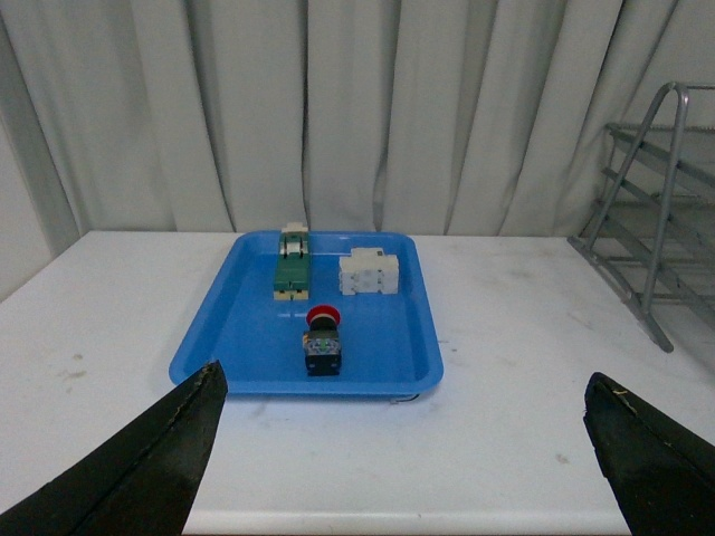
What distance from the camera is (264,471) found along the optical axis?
36.8 centimetres

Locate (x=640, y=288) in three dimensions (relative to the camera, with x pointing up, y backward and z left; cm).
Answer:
(-1.9, -59.1, -37.9)

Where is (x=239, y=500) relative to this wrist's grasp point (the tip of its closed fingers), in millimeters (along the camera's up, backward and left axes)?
(-155, -245, 101)

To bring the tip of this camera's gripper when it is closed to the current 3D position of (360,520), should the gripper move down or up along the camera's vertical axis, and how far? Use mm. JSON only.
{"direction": "down", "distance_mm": 166}

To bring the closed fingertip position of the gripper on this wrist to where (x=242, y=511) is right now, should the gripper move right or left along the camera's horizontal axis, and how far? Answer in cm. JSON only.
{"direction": "left", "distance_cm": 9.6}

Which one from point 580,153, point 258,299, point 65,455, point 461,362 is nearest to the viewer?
point 65,455

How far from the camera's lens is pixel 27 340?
1.666ft

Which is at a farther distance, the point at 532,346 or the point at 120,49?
the point at 120,49

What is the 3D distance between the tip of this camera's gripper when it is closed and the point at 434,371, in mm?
340

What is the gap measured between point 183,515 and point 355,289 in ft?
1.650

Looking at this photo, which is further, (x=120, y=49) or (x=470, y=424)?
(x=120, y=49)

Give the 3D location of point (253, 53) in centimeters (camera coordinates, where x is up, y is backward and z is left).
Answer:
(29.0, -58.0, 13.6)

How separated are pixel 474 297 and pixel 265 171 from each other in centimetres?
35.9

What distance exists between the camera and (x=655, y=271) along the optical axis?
52.9 centimetres

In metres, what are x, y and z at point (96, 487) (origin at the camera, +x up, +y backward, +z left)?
(-0.031, -0.063, 0.037)

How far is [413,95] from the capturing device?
0.610 m

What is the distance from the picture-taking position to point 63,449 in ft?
1.262

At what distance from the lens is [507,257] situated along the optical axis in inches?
27.03

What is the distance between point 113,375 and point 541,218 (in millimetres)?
641

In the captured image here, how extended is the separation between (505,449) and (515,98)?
46.9 cm

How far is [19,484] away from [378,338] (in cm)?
35.0

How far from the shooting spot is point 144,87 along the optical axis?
609mm

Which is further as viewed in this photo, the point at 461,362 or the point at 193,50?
the point at 193,50

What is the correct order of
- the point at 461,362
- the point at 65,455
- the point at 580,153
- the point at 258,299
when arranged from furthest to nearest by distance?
the point at 580,153 > the point at 258,299 > the point at 461,362 > the point at 65,455

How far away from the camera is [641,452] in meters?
0.081

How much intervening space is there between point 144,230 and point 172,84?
254mm

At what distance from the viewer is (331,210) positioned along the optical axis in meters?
0.717
